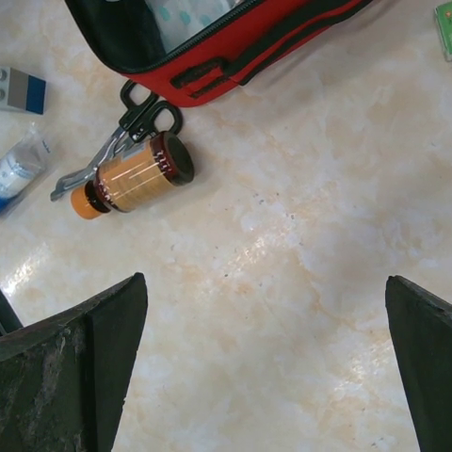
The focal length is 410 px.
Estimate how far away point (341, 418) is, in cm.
32.3
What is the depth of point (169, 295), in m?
0.35
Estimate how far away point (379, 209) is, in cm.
30.9
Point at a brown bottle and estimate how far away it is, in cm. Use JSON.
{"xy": [150, 169], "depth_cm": 30.5}
